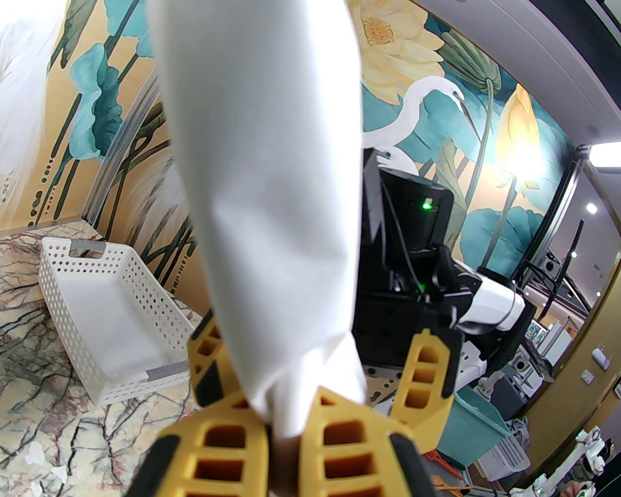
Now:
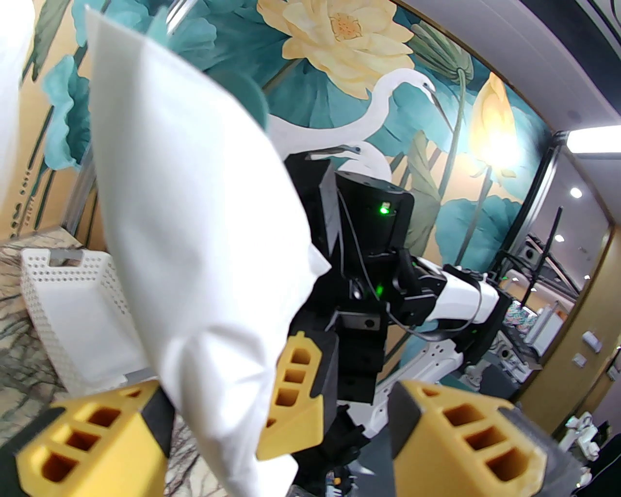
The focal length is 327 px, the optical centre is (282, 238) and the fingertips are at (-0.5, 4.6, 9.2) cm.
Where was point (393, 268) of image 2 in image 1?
[433, 265]
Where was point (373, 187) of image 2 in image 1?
[416, 182]
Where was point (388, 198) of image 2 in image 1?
[430, 194]
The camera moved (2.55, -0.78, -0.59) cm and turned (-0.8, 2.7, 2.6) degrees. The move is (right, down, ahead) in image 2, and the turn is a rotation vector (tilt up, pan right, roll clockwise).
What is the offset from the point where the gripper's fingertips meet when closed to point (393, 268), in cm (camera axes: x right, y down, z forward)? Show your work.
In image 1: (433, 265)
Lens distortion: too large to triangulate
Depth by eye ≈ 26.0 cm
Right of the camera ≈ 9.3 cm
Down from the camera ≈ 2.5 cm
From the fingertips = (right, down, depth) - fingertips = (9.3, 2.5, 26.0) - (-0.5, 4.6, 9.2) = (9.8, -2.1, 16.8) cm
Is that point where the fingertips would close? no
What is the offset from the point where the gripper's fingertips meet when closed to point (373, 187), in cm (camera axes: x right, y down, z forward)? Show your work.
In image 1: (416, 182)
Lens distortion: too large to triangulate
Depth by eye ≈ 21.8 cm
Right of the camera ≈ 6.3 cm
Down from the camera ≈ -3.6 cm
From the fingertips = (right, down, depth) - fingertips = (6.3, -3.6, 21.8) - (-0.5, 4.6, 9.2) = (6.8, -8.2, 12.6) cm
Is that point where the fingertips would close? no
